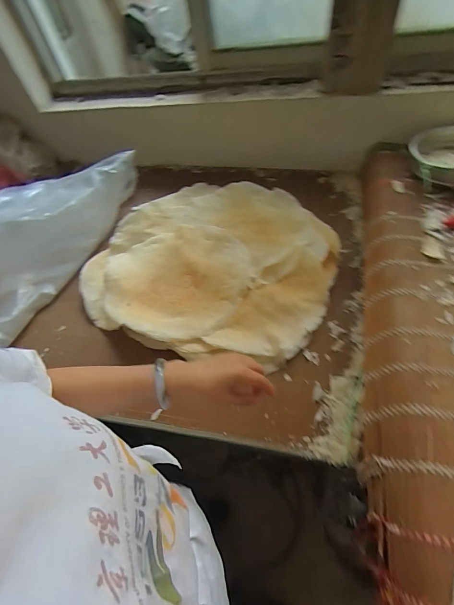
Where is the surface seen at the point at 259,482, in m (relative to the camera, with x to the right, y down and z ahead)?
(0.124, 0.692, 1.198)

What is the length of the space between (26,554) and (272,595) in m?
1.199

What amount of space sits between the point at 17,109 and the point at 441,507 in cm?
160.8

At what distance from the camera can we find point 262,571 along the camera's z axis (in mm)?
1048

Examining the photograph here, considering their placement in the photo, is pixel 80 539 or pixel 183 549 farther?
pixel 183 549

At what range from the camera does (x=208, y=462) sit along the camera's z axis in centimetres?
127.3

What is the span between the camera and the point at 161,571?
0.822 ft

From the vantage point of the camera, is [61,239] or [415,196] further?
[61,239]

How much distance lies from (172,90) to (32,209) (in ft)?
2.010

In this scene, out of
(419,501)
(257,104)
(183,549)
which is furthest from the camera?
(257,104)

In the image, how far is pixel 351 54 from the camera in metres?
0.844

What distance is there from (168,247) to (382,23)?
2.607 feet

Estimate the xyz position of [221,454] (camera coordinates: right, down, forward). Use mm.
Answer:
(-24, 621, 1275)

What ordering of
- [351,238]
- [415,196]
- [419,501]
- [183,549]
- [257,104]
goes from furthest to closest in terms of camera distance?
[257,104] > [351,238] > [415,196] > [419,501] > [183,549]

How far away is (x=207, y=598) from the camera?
32.8 cm

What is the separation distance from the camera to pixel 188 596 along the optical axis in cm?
26.9

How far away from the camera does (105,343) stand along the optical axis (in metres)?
0.782

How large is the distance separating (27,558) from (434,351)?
59.4cm

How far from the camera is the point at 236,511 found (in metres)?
1.169

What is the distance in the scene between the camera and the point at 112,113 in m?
1.141

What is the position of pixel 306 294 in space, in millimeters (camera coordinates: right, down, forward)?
(195, -21, 767)

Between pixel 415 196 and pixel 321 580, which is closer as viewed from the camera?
pixel 415 196

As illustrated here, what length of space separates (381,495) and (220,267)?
563mm
